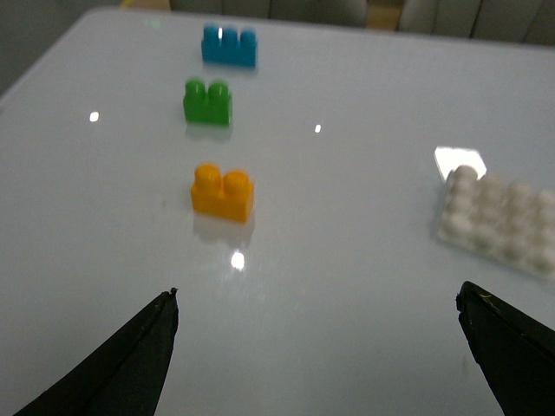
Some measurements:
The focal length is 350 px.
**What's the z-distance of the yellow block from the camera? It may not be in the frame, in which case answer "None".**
372 millimetres

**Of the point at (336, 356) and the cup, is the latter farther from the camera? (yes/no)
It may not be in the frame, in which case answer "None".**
None

